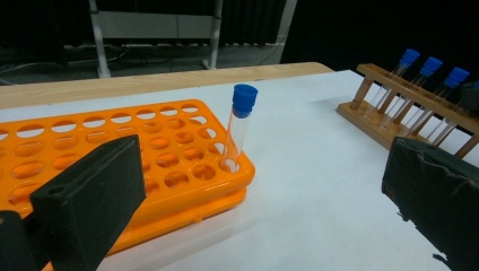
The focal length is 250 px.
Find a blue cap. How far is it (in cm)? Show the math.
Location: (245, 93)
Edge pixels: (242, 118), (246, 85)
Apparent span = √((246 - 242)² + (118 - 85)²) = 33 px
Actual span ≈ 2.3 cm
Distance from the camera = focal length × actual span / apparent span = 250 × 2.3 / 33 = 17.4 cm
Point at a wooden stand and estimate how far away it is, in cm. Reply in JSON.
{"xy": [351, 110], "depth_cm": 39.8}
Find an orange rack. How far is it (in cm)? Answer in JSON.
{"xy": [193, 190], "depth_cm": 17.8}
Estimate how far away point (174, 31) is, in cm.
163.3
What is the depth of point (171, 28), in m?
1.610
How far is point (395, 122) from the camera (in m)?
0.386
